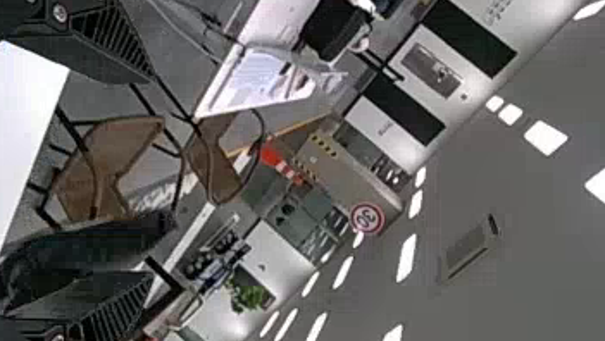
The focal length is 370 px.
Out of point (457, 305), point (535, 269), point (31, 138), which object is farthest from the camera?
point (457, 305)

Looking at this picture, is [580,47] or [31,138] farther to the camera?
[580,47]

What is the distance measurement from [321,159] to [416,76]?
3592mm

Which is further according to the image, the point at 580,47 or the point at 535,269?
the point at 580,47

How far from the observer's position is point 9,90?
0.47 metres

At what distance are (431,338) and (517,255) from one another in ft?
3.42

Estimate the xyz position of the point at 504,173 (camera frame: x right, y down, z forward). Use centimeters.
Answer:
(261.6, 3.6, 494.3)

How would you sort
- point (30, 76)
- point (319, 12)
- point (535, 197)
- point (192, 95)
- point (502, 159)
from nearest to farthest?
point (30, 76)
point (319, 12)
point (192, 95)
point (535, 197)
point (502, 159)

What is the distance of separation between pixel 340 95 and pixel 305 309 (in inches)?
197.09

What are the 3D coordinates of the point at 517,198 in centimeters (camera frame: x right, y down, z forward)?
(228.2, 30.5, 403.2)

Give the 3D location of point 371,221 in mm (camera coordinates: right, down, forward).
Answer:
(913, 682, 5011)

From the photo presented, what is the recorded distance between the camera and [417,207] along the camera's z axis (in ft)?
23.78

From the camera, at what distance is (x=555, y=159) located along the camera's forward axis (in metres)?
4.03

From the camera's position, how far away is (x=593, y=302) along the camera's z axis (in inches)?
87.03

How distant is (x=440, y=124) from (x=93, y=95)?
363.95 inches

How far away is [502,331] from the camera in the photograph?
8.736 feet

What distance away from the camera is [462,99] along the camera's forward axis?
9.54 meters

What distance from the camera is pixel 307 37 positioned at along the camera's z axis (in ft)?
4.42

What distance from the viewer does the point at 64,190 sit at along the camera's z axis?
4.490 ft

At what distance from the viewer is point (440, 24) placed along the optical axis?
30.753 ft

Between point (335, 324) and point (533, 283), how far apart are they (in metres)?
3.70

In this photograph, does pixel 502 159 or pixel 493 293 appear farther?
pixel 502 159

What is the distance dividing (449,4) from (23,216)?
9846mm
